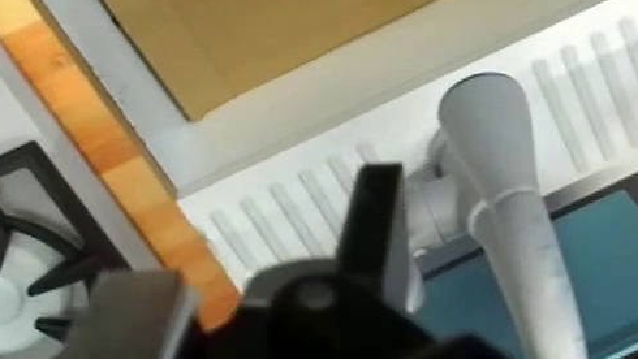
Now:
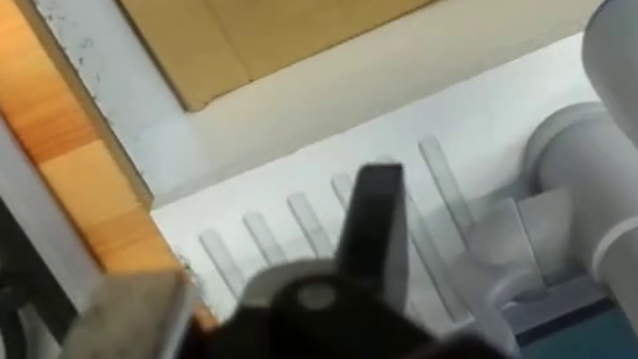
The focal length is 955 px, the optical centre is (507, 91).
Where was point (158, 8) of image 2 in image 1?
[164, 51]
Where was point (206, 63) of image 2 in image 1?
[201, 86]
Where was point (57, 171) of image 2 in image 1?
[113, 178]
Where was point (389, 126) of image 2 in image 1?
[338, 134]
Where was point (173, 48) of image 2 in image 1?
[177, 78]
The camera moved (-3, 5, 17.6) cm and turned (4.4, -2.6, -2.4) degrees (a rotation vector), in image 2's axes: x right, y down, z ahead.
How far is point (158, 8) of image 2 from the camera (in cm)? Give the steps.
In image 1: (164, 51)
Lens distortion: small
Corrected for the turn = (164, 51) rotated by (-4.4, 2.6, 2.4) degrees = (213, 111)
Disparity in y = 111 - 8 = 103 px
Pixels from centre = 111 - 91 = 20 px
Depth = (focal length · move down - pixels from centre · move ahead) / disparity = (955 · 5 - 20 · 17.6) / 103 = (4775 - 352) / 103 = 4423 / 103 = 42.9 cm
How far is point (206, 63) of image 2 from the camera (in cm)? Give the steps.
In image 1: (201, 86)
Lens distortion: small
Corrected for the turn = (201, 86) rotated by (-4.4, 2.6, 2.4) degrees = (247, 147)
Disparity in y = 147 - 63 = 84 px
Pixels from centre = 147 - 91 = 56 px
Depth = (focal length · move down - pixels from centre · move ahead) / disparity = (955 · 5 - 56 · 17.6) / 84 = (4775 - 985.6) / 84 = 3789.4 / 84 = 45.1 cm
